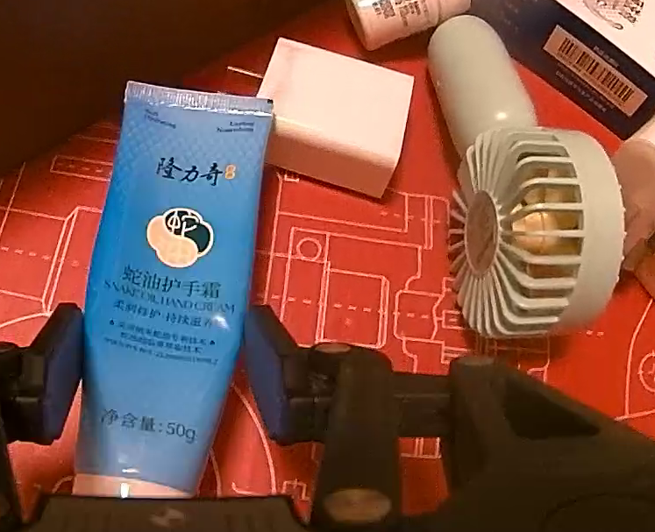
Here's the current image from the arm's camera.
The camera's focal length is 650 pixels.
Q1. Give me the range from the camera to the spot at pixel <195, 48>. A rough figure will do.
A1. About 226 mm.

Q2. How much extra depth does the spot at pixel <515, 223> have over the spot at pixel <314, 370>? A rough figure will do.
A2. Around 64 mm, I think.

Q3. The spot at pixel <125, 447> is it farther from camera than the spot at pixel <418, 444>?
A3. no

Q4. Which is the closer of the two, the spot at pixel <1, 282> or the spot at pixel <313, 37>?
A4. The spot at pixel <1, 282> is in front.

